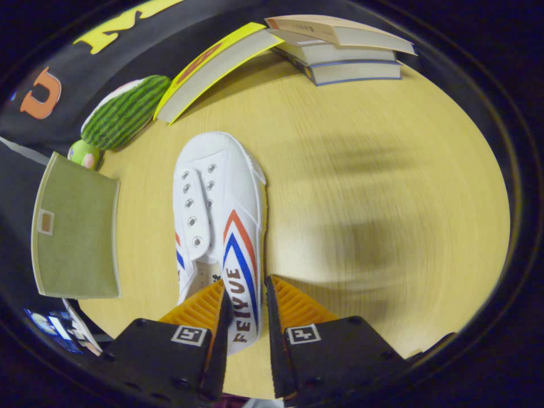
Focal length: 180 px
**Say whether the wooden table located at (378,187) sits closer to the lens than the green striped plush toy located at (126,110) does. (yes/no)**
Yes

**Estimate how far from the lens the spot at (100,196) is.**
Approximately 8.8 inches

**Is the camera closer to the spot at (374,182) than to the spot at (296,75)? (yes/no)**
Yes

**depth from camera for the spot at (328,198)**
Approximately 6.3 inches

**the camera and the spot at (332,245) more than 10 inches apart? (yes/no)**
No

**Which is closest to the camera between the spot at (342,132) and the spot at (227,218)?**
The spot at (227,218)

